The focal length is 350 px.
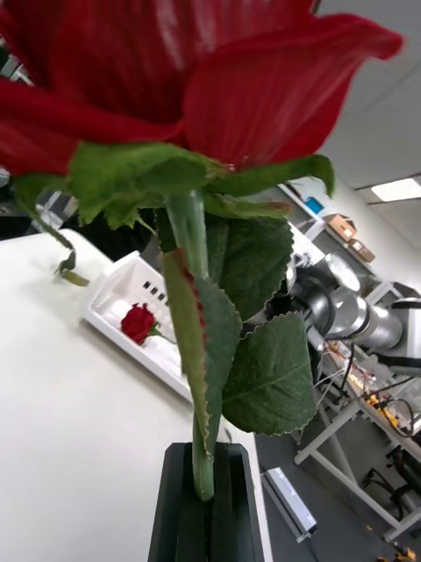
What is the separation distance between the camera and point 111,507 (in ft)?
1.384

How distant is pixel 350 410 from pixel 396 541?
121.0 cm

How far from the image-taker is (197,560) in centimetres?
7.4

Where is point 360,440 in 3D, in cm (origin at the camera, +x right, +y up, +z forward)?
(193.0, -201.8, 432.3)

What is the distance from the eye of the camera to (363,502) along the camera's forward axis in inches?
119.76

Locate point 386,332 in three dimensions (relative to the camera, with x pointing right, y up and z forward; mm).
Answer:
(287, -82, 552)

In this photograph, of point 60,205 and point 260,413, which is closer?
point 260,413

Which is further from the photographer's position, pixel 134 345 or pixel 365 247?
pixel 365 247

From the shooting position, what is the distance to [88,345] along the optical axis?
0.657 meters

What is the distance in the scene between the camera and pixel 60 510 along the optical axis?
37.6cm

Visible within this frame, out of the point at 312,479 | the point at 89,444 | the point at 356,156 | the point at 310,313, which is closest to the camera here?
the point at 310,313

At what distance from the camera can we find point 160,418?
636 mm

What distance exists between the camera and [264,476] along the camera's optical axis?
213.4 cm

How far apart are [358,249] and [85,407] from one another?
5.722 m

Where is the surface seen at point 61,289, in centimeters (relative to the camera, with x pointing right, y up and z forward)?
(-32.2, -1.8, 75.3)

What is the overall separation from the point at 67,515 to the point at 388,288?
620.0cm

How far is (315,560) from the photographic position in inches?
76.43

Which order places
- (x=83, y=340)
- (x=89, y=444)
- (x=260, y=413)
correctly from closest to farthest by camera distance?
(x=260, y=413)
(x=89, y=444)
(x=83, y=340)

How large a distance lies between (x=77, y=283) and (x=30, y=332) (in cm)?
26.1

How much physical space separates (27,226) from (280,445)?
2.571 meters

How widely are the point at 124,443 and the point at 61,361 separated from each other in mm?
168

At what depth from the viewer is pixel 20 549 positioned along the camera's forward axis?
32.3 centimetres

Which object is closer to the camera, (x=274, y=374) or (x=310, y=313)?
(x=274, y=374)
